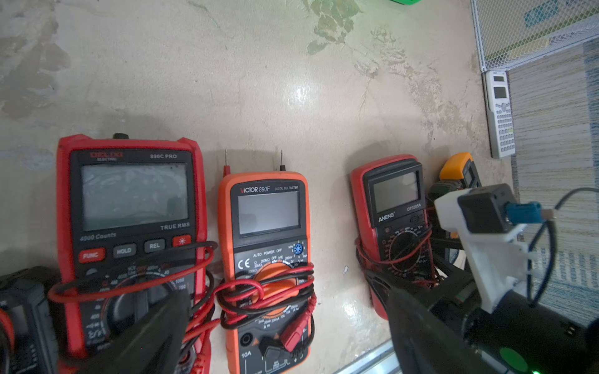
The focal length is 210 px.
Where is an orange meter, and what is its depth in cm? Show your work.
Pixel: (263, 200)
Opposite edges: (224, 275), (311, 269)
Span in pixels = sqrt((311 - 224)**2 + (275 - 269)**2) = 87 px
Actual span ~ 7.3 cm
Distance from the camera = focal length * actual span / span in pixels = 210 * 7.3 / 87 = 17.6 cm
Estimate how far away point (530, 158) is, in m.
0.494
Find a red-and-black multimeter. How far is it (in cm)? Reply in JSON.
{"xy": [387, 182], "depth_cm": 25.5}
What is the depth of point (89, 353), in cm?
11.7
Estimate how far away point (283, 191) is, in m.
0.181
